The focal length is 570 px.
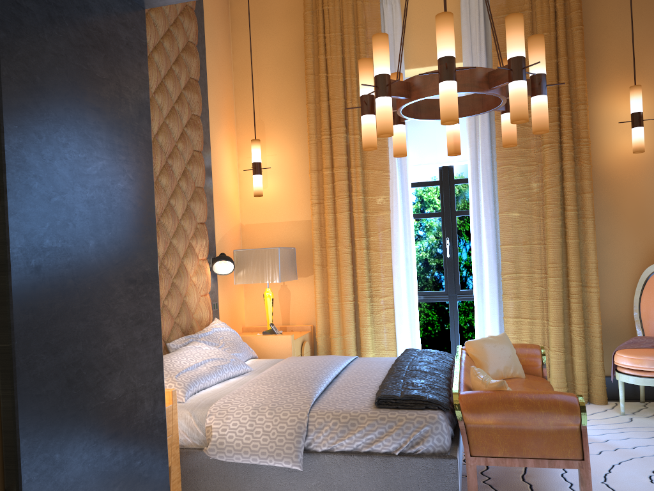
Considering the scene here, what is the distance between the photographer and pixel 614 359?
4343 mm

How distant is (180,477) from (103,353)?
1672 mm

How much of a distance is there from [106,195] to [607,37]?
4.72 metres

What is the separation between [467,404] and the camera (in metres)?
2.80

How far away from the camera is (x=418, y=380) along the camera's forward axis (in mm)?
3215

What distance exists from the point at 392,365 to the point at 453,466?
41.4 inches

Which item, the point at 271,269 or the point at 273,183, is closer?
the point at 271,269

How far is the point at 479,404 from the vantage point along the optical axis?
109 inches

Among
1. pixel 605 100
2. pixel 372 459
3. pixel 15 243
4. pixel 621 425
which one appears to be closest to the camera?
pixel 15 243

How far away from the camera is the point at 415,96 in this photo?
3049 millimetres

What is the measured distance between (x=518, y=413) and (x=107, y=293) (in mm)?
2064

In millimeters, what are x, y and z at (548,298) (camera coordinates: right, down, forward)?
(1861, 348, 4762)

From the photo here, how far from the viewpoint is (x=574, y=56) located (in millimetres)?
4677

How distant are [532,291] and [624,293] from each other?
757 mm

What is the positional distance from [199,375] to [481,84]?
2330 mm

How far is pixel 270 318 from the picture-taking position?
503 cm

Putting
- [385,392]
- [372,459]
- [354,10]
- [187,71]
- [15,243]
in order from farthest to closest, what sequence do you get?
1. [354,10]
2. [187,71]
3. [385,392]
4. [372,459]
5. [15,243]

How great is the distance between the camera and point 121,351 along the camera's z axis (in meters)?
1.53

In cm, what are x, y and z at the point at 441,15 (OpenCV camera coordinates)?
(55, -118, 275)

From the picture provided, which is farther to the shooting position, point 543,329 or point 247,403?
point 543,329

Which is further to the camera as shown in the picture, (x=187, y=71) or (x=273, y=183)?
(x=273, y=183)

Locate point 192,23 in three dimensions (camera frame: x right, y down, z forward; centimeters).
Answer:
(-108, -188, 456)

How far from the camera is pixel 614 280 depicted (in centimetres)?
478
